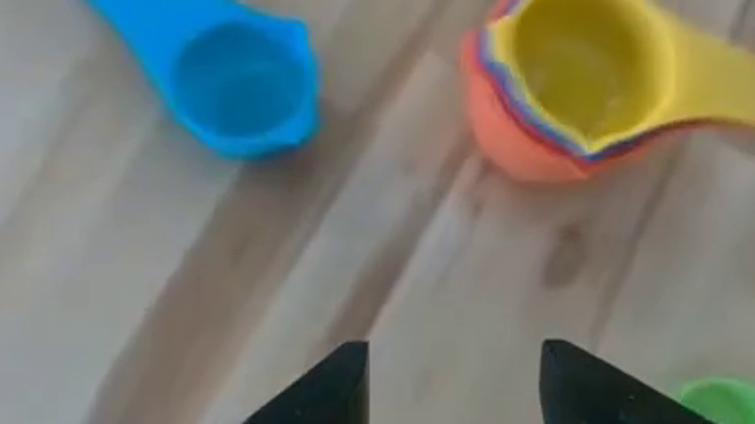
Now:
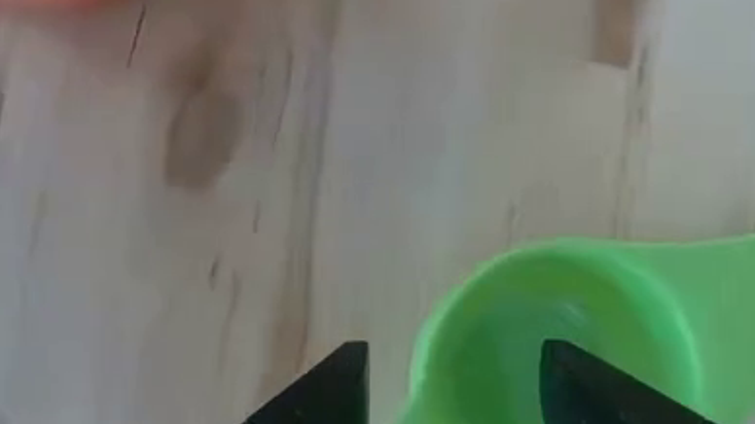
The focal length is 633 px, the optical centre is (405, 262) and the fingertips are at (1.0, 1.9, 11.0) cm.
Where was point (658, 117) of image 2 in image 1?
out of view
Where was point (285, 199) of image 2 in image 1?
[592, 311]
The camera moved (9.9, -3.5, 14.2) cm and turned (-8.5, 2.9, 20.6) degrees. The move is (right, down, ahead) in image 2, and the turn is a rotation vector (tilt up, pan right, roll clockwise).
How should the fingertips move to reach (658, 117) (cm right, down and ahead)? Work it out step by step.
In image 1: out of view, so can't triangulate
Estimated depth ≈ 17.8 cm
Right of the camera = (x - centre x) · depth / focal length = (658 - 405) · 17.8 / 633 = 7.1 cm
Down from the camera = (y - centre y) · depth / focal length = (117 - 262) · 17.8 / 633 = -4.1 cm
Offset = (right, down, depth) - fingertips = (7.1, -4.1, 17.8) - (1.0, 1.9, 11.0) = (6.1, -6.0, 6.8) cm
Would the fingertips close on that exact spot? no
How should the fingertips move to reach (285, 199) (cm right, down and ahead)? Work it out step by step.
In image 1: (592, 311)
Lens distortion: small
Corrected for the turn = (592, 311) rotated by (8.5, -2.9, -20.6) degrees = (548, 156)
Disparity in x = 548 - 285 = 263 px
Pixels from centre = 548 - 405 = 143 px
Depth = (focal length · move right - pixels from centre · move ahead) / disparity = (633 · 9.9 - 143 · 14.2) / 263 = (6266.7 - 2030.6) / 263 = 4236.1 / 263 = 16.1 cm
Right of the camera = (x - centre x) · depth / focal length = (285 - 405) · 16.1 / 633 = -3.1 cm
Down from the camera = (y - centre y) · depth / focal length = (199 - 262) · 16.1 / 633 = -1.6 cm
Offset = (right, down, depth) - fingertips = (-3.1, -1.6, 16.1) - (1.0, 1.9, 11.0) = (-4.1, -3.5, 5.1) cm
Would the fingertips close on that exact spot? no
